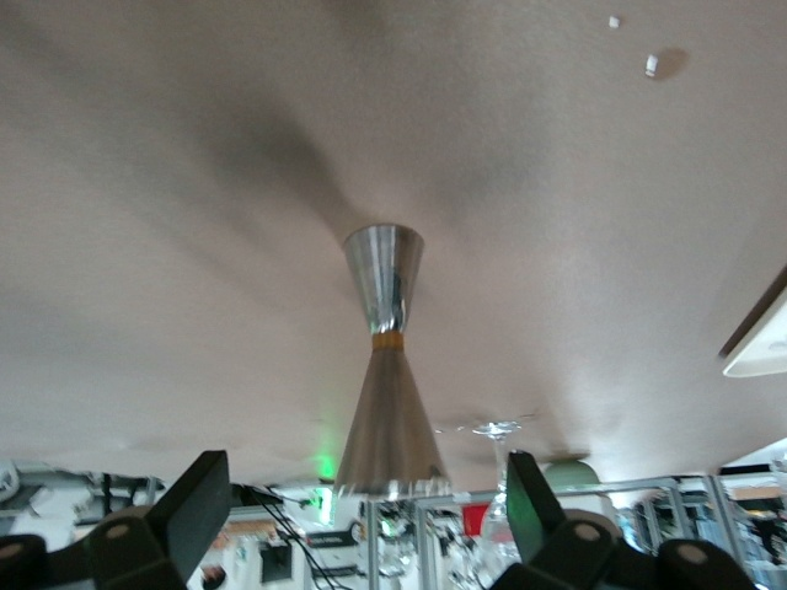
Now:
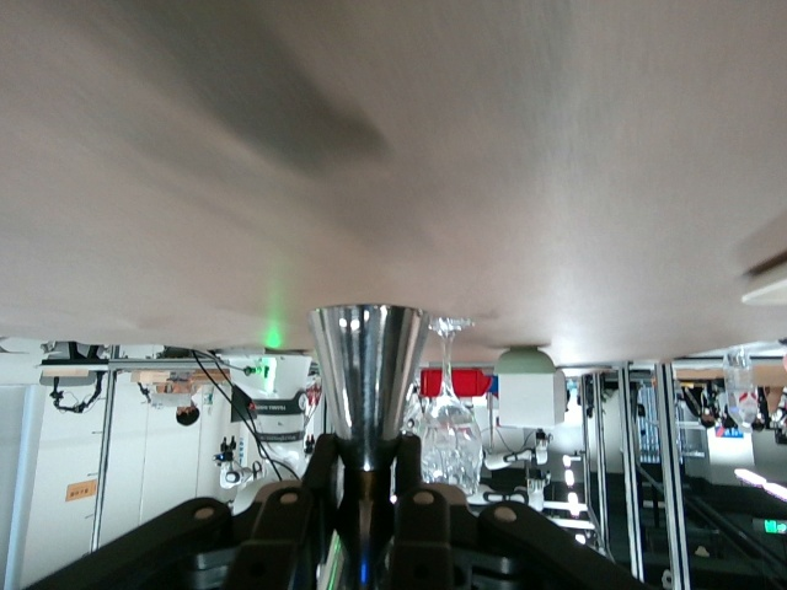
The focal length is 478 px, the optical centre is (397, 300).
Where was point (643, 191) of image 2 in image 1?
[623, 298]
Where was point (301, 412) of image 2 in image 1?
[355, 544]
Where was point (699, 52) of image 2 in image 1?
[623, 235]
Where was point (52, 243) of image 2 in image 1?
[246, 362]
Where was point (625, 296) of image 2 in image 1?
[640, 385]
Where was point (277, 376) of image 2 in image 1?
[332, 507]
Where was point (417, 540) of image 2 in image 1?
on the gripper
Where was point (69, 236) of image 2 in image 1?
[263, 355]
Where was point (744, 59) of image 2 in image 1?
[643, 236]
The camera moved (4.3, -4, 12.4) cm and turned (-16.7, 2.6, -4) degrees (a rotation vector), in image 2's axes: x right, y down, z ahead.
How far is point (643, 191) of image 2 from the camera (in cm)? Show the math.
In image 1: (623, 298)
Lens distortion: small
With the camera's turn undone = (623, 298) rotated by (16.7, -2.6, 4) degrees = (610, 172)
Disparity in x = 610 − 643 = -33 px
Pixels from centre = 610 − 397 = 213 px
Depth = (focal length × move right − pixels from centre × move ahead) / disparity = (478 × 4.3 − 213 × 12.4) / (-33) = (2055.4 − 2641.2) / (-33) = -585.8 / (-33) = 17.8 cm
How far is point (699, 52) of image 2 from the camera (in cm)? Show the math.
In image 1: (623, 235)
Lens distortion: small
With the camera's turn undone = (623, 235) rotated by (16.7, -2.6, 4) degrees = (623, 103)
Disparity in x = 623 − 699 = -76 px
Pixels from centre = 623 − 397 = 226 px
Depth = (focal length × move right − pixels from centre × move ahead) / disparity = (478 × 4.3 − 226 × 12.4) / (-76) = (2055.4 − 2802.4) / (-76) = -747 / (-76) = 9.8 cm
